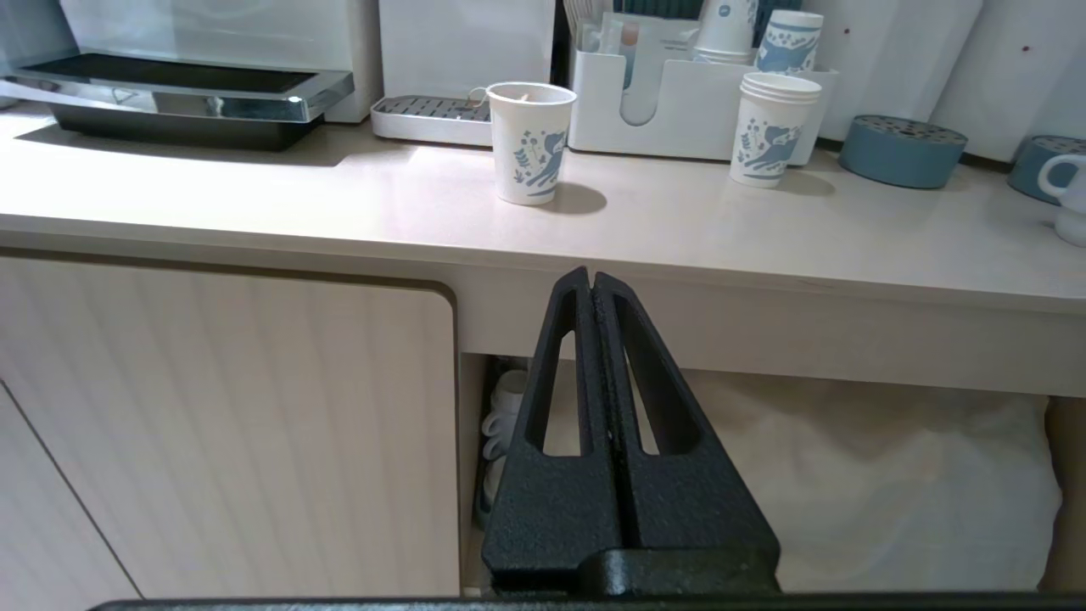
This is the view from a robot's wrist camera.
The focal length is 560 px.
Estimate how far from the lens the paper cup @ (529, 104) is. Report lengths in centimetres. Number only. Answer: 42.9
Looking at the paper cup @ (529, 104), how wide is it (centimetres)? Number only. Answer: 5.9
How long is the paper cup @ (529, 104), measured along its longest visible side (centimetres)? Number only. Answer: 10.8
